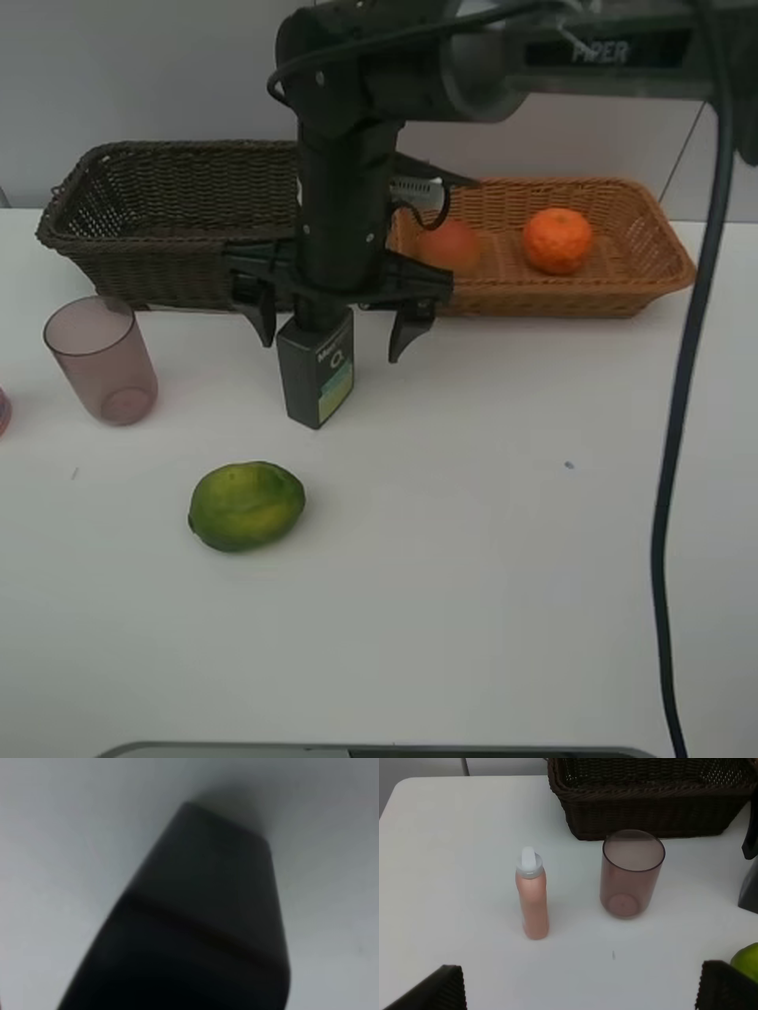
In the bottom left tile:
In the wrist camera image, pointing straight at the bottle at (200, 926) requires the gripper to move up.
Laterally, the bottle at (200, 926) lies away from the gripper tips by 2 millimetres to the left.
